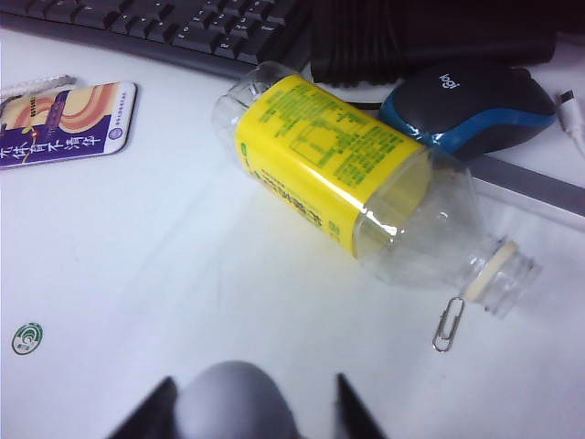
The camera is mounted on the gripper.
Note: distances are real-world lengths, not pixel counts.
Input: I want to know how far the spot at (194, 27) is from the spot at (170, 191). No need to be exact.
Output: 12 centimeters
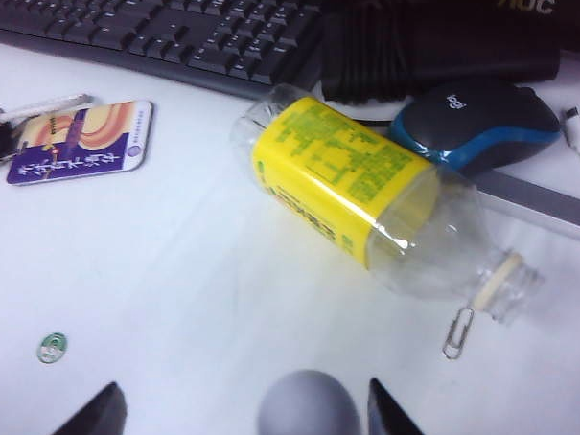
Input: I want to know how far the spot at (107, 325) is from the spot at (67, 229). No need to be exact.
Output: 8 centimeters
